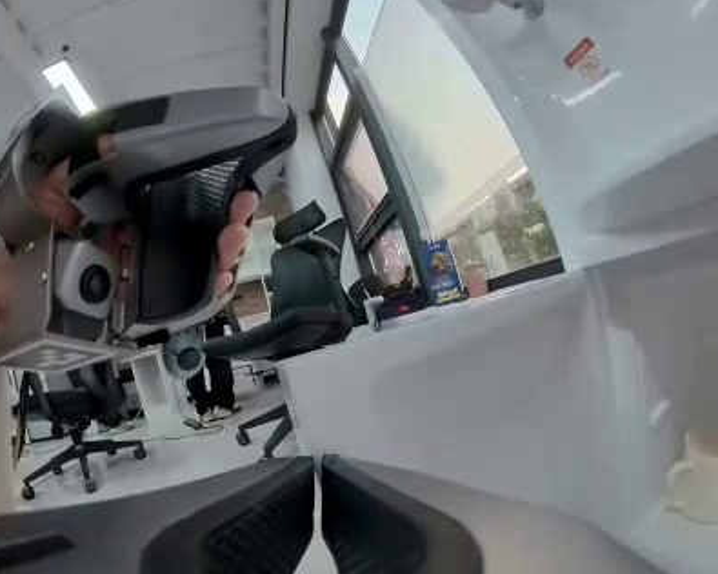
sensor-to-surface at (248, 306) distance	2.91 m.
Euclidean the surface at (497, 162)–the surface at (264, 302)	2.61 m.
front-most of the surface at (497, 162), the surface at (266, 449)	The surface at (266, 449).
